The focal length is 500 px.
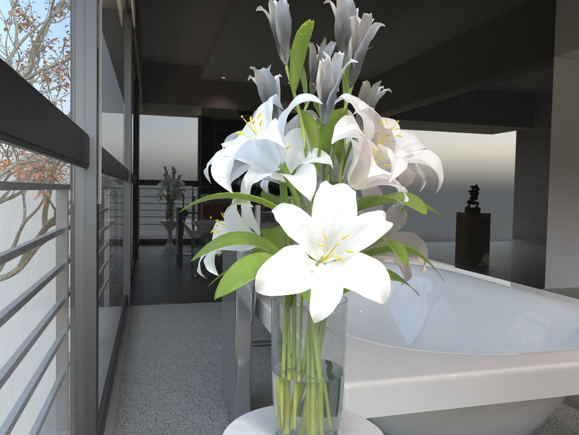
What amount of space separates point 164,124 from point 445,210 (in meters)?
2.67

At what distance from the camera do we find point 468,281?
2.59m

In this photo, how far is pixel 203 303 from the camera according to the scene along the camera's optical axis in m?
4.14

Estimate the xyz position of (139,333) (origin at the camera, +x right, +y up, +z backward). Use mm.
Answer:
(-968, -782, -3234)

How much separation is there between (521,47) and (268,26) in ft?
8.25

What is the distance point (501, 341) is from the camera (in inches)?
87.2

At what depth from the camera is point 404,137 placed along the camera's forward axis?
90cm

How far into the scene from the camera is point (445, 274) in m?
2.79

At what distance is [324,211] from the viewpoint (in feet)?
2.51

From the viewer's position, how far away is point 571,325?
1904mm

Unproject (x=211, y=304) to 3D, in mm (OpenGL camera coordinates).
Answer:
(-636, -751, -4103)

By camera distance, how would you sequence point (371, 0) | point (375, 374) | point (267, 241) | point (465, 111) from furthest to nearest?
point (465, 111)
point (371, 0)
point (375, 374)
point (267, 241)

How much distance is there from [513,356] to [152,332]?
8.12 ft

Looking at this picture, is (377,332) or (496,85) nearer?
(377,332)

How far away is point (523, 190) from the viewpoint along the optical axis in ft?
16.2

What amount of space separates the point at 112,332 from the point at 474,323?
205 cm

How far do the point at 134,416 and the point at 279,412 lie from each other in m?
1.41

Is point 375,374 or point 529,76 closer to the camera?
point 375,374

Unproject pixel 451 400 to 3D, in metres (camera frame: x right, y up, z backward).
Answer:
(0.39, -0.45, -1.20)

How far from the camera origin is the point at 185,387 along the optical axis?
2.38m

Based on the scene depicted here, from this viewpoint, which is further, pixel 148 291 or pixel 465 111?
pixel 465 111

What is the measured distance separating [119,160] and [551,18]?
4.32 m

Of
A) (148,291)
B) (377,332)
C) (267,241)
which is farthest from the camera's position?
(148,291)
